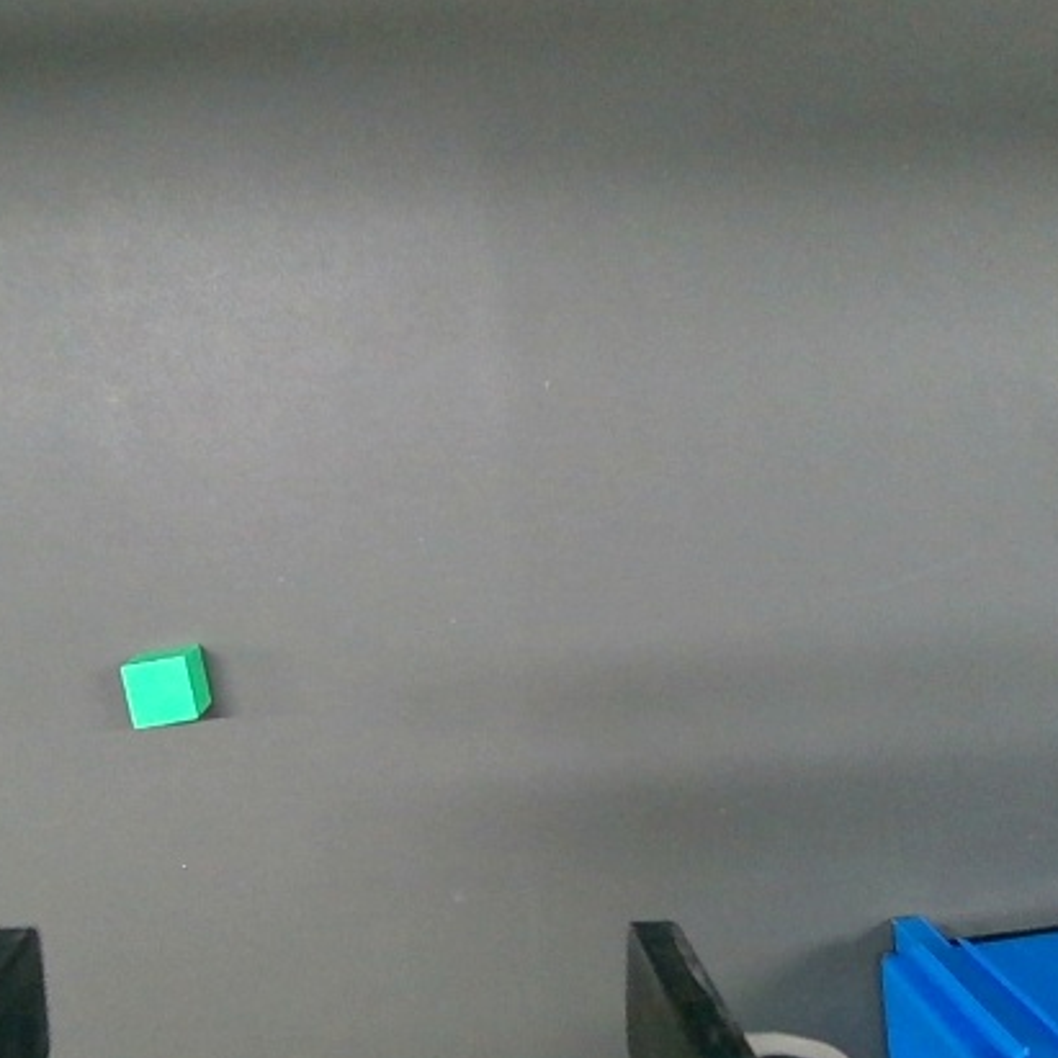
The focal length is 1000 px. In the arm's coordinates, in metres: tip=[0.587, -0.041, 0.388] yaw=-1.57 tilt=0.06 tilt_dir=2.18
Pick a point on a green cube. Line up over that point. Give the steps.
Green cube: pixel (168, 686)
Where the gripper would land: (419, 637)
Gap right in the image ~ -0.136 m
Gap up in the image ~ -0.022 m
Image right, in the arm's axes = (cos(yaw), sin(yaw)) = (cos(-1.57), sin(-1.57)) = (0.001, -1.000)
Image up, in the arm's axes = (-sin(yaw), cos(yaw)) = (1.000, 0.001)
Move = gap right * image right + gap up * image up = -0.136 * (0.001, -1.000) + (-0.022) * (1.000, 0.001) = (-0.022, 0.136) m
Target = tip + move = (0.587, -0.041) + (-0.022, 0.136) = (0.565, 0.095) m
Distance to move = sqrt((-0.022)**2 + 0.136**2) = 0.138 m
Lined up already (within 0.02 m)? 0.138 >= 0.02, so no
